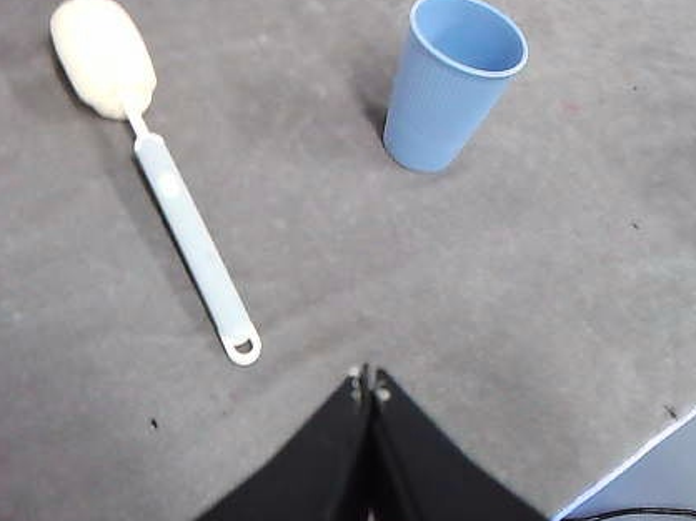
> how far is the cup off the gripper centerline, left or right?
Right 49 millimeters
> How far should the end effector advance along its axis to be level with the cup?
372 millimeters
